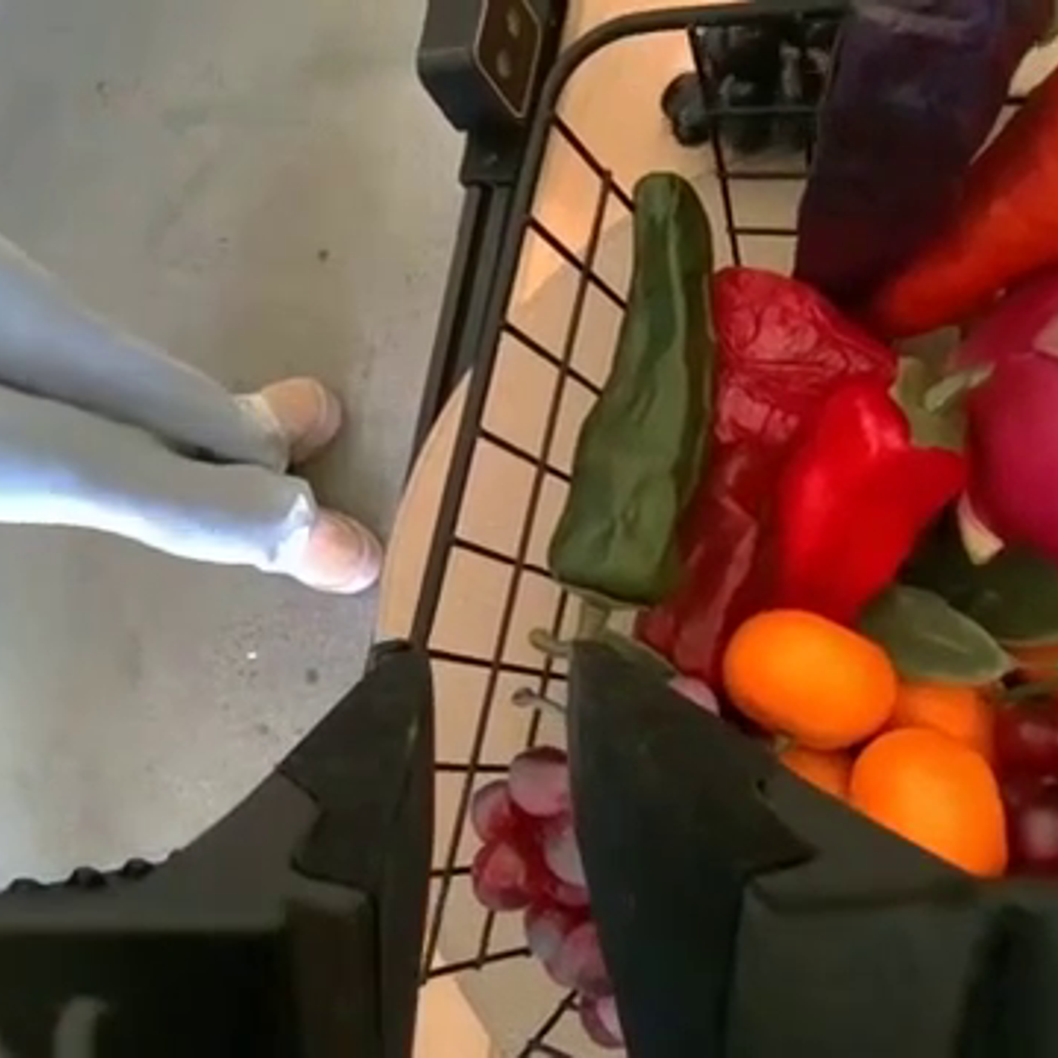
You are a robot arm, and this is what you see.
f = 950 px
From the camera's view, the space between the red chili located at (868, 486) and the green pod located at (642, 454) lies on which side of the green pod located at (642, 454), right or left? right
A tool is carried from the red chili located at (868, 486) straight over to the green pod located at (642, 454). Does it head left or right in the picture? left
